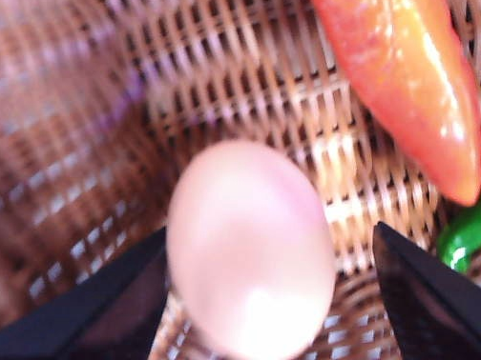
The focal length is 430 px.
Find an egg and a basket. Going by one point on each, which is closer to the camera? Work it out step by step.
Egg: pixel (250, 250), depth ≈ 10.3 cm
Basket: pixel (139, 33), depth ≈ 12.9 cm
Comparison: 10.3 < 12.9
Closer: egg
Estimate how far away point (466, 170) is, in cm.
12.6
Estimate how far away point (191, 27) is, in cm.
12.8
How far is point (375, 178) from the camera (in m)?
0.146
